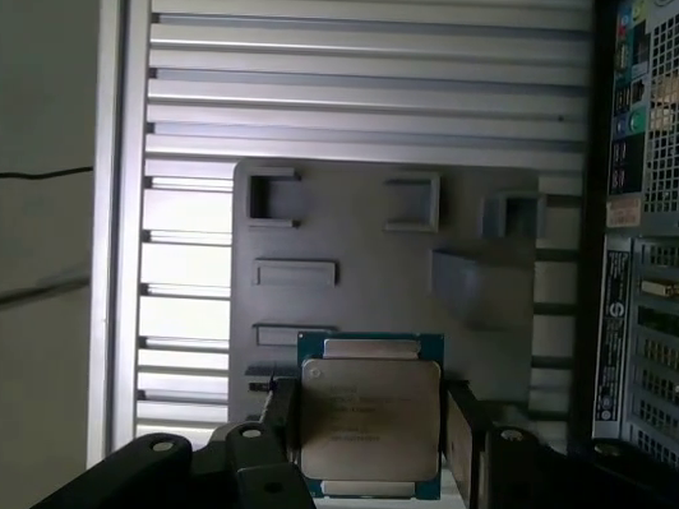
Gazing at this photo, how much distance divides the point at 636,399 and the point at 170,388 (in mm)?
327

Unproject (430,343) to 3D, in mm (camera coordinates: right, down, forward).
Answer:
(29, 29, 163)

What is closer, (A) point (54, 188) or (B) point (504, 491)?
(B) point (504, 491)

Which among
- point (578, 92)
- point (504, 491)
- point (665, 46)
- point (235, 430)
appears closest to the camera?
point (504, 491)

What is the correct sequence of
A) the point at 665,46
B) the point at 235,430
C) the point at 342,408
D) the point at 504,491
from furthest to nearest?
the point at 665,46 → the point at 342,408 → the point at 235,430 → the point at 504,491

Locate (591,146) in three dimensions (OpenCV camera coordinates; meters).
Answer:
(0.174, -0.075, 0.348)

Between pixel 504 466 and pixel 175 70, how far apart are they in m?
0.350

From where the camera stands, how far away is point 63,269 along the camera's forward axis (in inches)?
47.25

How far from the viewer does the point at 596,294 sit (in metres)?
0.353

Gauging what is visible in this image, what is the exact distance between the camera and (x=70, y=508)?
0.267ft

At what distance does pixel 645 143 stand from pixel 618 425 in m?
0.193

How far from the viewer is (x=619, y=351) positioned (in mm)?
351

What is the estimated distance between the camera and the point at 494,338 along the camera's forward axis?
0.367 meters

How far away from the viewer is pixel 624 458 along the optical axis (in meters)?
0.103

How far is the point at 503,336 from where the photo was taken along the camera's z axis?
36.7 cm

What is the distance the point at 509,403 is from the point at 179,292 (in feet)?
0.837

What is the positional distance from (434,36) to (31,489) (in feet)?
4.663

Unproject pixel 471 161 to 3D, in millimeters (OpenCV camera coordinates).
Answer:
(95, -67, 364)

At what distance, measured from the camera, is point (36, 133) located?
118.9 centimetres

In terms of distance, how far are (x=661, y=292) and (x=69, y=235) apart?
4.031 ft

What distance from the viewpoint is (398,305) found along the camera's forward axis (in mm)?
365

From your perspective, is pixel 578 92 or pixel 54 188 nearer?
pixel 578 92
